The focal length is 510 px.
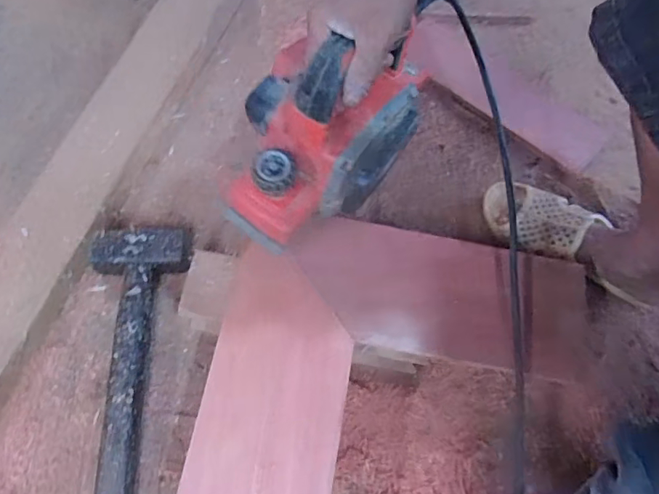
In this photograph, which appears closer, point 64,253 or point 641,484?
point 641,484

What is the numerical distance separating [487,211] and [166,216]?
0.43m

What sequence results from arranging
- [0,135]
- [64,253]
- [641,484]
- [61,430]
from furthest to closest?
[0,135] > [64,253] > [61,430] > [641,484]

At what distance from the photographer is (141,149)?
28.15 inches

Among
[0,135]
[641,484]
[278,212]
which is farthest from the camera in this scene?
[0,135]

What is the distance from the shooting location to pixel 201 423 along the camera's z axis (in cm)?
47.3

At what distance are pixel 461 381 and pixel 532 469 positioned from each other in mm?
120

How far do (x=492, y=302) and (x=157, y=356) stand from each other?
400 millimetres

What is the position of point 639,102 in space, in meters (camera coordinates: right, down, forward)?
(0.242, -0.113, 0.401)

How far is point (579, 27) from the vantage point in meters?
0.83

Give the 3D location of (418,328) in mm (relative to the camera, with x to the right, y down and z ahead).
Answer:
(91, 82, 518)

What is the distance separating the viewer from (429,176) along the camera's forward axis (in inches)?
28.56

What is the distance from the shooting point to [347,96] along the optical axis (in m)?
0.43

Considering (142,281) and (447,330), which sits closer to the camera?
(447,330)

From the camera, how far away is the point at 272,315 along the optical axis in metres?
0.52

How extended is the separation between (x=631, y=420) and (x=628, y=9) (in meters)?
0.46

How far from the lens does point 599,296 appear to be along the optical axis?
67.1 centimetres

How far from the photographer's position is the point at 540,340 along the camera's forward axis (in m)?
0.53

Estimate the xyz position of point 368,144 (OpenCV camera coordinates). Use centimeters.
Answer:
(3.7, -9.7, 48.2)

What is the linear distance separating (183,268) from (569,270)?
1.510 ft

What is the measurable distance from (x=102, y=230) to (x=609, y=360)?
0.64 m

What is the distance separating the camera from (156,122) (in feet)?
2.43

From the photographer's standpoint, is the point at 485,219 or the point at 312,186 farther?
the point at 485,219
